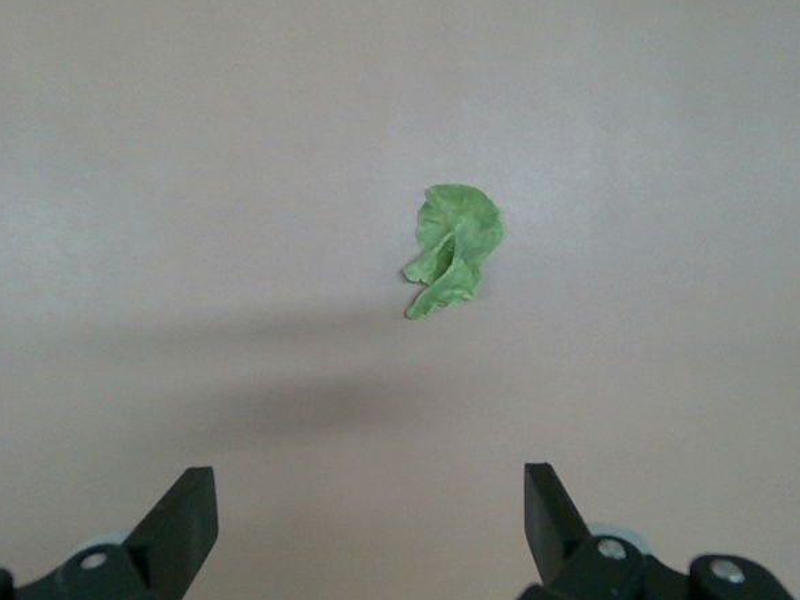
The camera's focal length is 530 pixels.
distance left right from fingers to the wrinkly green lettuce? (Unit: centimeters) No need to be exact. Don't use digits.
right by six centimetres
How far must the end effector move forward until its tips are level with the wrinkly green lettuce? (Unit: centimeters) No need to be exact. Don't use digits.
thirty-four centimetres
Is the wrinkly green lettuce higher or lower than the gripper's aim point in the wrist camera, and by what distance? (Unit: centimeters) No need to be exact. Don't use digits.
up by eight centimetres
